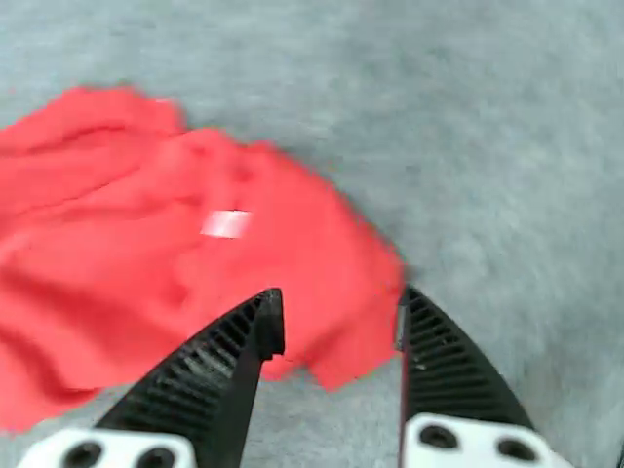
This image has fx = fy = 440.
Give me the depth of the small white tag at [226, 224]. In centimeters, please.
26.4
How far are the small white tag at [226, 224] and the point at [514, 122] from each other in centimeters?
19.1
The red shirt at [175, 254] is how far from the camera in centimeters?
26.3
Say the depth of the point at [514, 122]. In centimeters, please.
28.0
